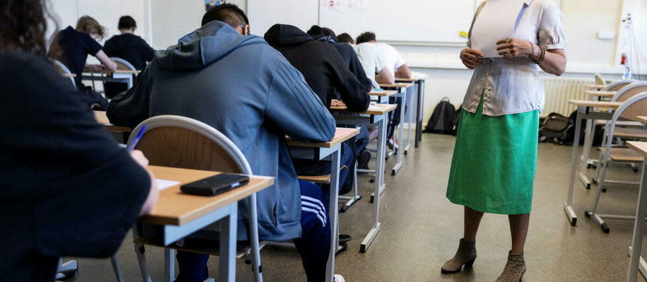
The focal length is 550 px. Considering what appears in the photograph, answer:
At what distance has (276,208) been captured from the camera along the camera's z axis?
4.93 feet

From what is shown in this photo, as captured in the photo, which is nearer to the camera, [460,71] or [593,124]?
[593,124]

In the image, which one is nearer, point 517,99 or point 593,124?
point 517,99

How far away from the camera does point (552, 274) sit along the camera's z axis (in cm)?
237

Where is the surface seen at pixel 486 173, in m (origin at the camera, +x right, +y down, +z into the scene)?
(0.63, 0.12, 2.10)

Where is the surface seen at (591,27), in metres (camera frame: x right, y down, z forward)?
(3.27, -1.39, 6.68)

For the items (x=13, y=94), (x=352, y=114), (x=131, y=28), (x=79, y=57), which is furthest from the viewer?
(x=131, y=28)

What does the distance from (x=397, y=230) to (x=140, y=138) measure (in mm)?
1884

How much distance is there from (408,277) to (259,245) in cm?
100

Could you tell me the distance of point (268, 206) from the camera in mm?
1488

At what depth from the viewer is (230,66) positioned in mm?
1475

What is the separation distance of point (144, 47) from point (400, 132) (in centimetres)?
317

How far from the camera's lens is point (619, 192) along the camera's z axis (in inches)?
157

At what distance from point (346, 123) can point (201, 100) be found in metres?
1.34

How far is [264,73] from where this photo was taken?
1.49 m

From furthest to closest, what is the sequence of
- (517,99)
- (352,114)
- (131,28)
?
(131,28) → (352,114) → (517,99)

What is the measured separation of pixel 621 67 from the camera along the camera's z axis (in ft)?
21.8

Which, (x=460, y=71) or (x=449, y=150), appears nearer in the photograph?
(x=449, y=150)

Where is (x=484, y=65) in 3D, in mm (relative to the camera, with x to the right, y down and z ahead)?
(625, -294, 2115)

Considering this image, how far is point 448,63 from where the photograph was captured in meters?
7.11

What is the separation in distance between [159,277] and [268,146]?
100 centimetres

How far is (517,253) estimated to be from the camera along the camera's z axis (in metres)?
2.18

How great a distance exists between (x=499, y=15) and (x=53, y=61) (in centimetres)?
165
